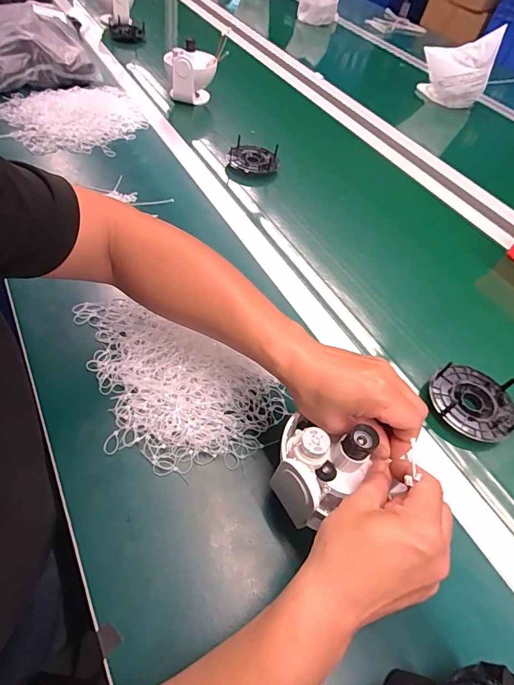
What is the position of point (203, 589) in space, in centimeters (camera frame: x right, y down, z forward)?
(-4.8, 21.8, 34.0)

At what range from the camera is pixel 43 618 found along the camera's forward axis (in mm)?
396

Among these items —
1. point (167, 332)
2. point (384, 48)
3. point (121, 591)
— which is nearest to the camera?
point (121, 591)

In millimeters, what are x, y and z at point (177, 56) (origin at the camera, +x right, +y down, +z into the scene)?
(-171, -608, 847)

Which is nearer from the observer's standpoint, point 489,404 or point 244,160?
point 489,404

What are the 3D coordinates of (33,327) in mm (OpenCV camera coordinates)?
(-281, -18, 478)

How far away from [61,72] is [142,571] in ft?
3.216

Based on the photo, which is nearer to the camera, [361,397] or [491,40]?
[361,397]

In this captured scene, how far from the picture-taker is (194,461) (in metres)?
0.400

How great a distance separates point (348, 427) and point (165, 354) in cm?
21.7

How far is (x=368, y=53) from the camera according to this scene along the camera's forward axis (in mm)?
1405

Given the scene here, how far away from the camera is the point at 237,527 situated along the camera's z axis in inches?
14.81

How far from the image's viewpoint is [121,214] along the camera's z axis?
1.220 feet

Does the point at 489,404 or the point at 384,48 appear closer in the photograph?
the point at 489,404

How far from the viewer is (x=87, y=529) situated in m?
0.349

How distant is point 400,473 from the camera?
33.4cm

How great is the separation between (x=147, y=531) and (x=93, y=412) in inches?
5.47

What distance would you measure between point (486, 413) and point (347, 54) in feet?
4.769

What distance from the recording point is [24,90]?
0.819 meters

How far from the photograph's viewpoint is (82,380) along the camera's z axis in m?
0.442

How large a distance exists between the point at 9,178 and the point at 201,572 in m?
0.365

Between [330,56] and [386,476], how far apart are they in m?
1.646

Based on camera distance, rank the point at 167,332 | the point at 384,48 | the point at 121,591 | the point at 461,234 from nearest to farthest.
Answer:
the point at 121,591 → the point at 167,332 → the point at 461,234 → the point at 384,48
